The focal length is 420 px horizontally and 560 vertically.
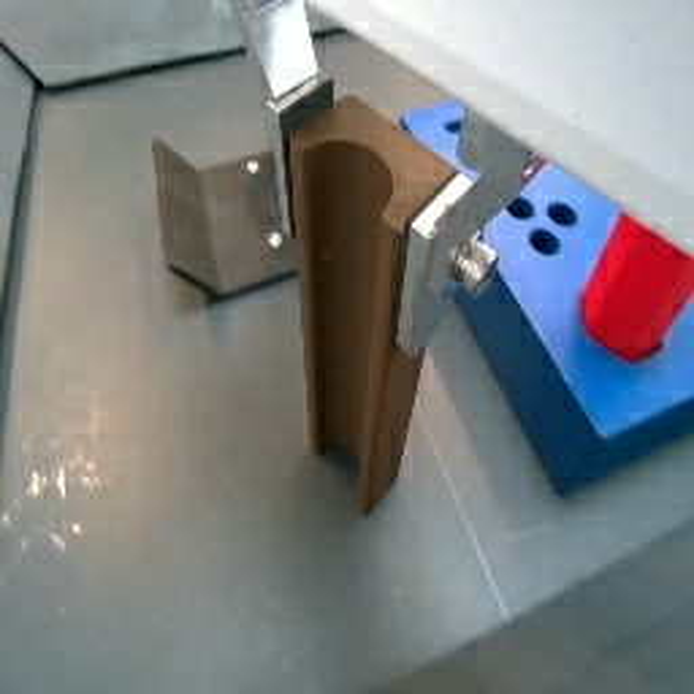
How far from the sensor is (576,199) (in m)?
0.277

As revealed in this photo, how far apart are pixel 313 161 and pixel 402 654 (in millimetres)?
171

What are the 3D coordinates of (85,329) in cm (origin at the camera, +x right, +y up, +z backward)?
(-17.8, 0.9, -29.5)

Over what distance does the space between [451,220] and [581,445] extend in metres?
0.148

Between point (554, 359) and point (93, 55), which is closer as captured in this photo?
point (554, 359)

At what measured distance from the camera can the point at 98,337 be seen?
29.1cm

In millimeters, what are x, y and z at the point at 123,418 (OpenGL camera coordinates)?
(-133, -33, -260)

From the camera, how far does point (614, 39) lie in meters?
0.060

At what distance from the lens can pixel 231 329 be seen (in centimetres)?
29.3

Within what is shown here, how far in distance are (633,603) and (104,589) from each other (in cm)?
25.0

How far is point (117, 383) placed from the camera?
0.273 m

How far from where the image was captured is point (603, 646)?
0.558ft

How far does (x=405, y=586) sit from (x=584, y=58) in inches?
7.62

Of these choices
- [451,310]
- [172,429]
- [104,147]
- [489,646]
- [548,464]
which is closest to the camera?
[489,646]

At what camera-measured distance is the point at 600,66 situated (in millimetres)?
62

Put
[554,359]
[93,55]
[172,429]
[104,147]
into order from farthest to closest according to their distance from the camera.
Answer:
[93,55] → [104,147] → [172,429] → [554,359]

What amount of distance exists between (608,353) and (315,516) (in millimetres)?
166

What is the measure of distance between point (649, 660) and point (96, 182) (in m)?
0.445

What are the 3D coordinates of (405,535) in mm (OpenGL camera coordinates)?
(35, -75, -224)

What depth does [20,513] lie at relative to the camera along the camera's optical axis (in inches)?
9.14

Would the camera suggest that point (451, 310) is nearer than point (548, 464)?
No

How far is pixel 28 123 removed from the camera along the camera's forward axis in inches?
16.21
